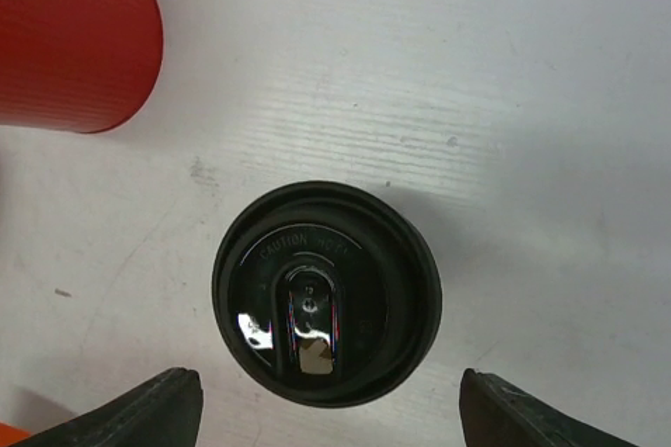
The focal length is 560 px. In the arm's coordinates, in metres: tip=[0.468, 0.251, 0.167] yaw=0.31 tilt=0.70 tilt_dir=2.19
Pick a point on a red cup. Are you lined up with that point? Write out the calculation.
Red cup: at (17, 35)
Going straight down, the gripper lands at: (358, 304)
Error right in the image ≈ -0.144 m
Error up in the image ≈ 0.101 m
Image right, in the arm's axes = (cos(yaw), sin(yaw)) = (cos(0.31), sin(0.31)) = (0.952, 0.305)
Image up, in the arm's axes = (-sin(yaw), cos(yaw)) = (-0.305, 0.952)
Move = error right · image right + error up · image up = -0.144 · (0.952, 0.305) + 0.101 · (-0.305, 0.952) = (-0.168, 0.052) m
New position = tip + move = (0.468, 0.251) + (-0.168, 0.052) = (0.300, 0.303) m
Distance to move = √((-0.168)² + 0.052²) = 0.176 m
Lined up (within 0.02 m)? 0.176 ≥ 0.02, so no
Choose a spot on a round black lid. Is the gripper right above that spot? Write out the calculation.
Round black lid: at (326, 281)
Going straight down, the gripper lands at: (358, 304)
Error right in the image ≈ -0.011 m
Error up in the image ≈ 0.008 m
Image right, in the arm's axes = (cos(yaw), sin(yaw)) = (cos(0.31), sin(0.31)) = (0.952, 0.305)
Image up, in the arm's axes = (-sin(yaw), cos(yaw)) = (-0.305, 0.952)
Move = error right · image right + error up · image up = -0.011 · (0.952, 0.305) + 0.008 · (-0.305, 0.952) = (-0.013, 0.004) m
New position = tip + move = (0.468, 0.251) + (-0.013, 0.004) = (0.455, 0.255) m
Distance to move = √((-0.013)² + 0.004²) = 0.014 m
Lined up (within 0.02 m)? 0.014 < 0.02, so yes
